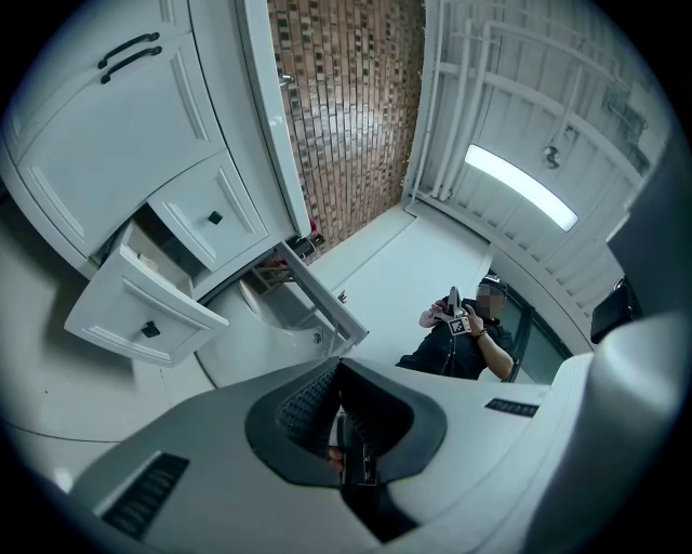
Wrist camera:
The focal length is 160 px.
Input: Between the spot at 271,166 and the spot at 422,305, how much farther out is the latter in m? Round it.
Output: 0.8
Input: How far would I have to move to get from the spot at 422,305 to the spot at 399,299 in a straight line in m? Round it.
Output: 0.2
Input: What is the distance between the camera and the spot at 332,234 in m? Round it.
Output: 1.4
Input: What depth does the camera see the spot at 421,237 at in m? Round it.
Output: 1.6
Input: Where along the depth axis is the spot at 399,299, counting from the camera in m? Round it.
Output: 1.2
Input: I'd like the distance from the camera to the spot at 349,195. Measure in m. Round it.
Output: 1.2
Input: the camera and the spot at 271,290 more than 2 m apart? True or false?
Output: false
